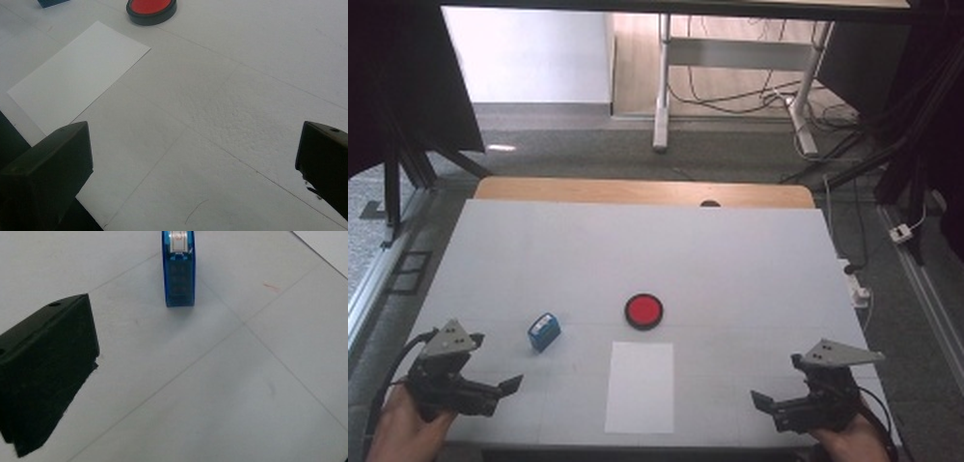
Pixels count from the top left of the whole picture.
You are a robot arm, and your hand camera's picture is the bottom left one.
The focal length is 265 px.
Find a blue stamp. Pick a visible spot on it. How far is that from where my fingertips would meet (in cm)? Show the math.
Where the fingertips would meet: pixel (220, 317), depth ≈ 10.8 cm
Blue stamp: pixel (176, 255), depth ≈ 15.4 cm
Forward = object depth - fingertip depth = 15.4 - 10.8 = 4.6 cm
Right of the fingertips ≈ -2.4 cm
Down from the fingertips ≈ -3.8 cm
Distance = √(forward² + right² + down²) = √(4.6² + (-2.4)² + (-3.8)²) = 6.4 cm
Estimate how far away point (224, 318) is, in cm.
19.6
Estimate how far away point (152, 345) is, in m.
0.18
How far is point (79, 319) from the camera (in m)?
0.08
